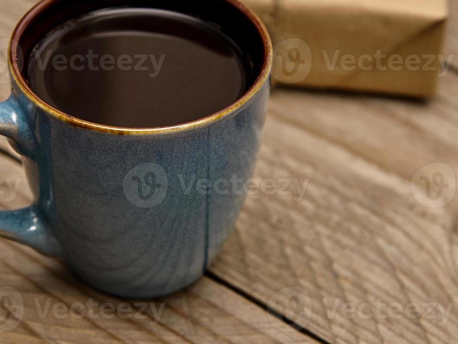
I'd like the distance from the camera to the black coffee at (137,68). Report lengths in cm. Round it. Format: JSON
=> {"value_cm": 40}
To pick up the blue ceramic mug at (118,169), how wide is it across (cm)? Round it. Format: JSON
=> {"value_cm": 11}
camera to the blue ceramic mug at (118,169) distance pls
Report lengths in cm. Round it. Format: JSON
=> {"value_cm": 36}
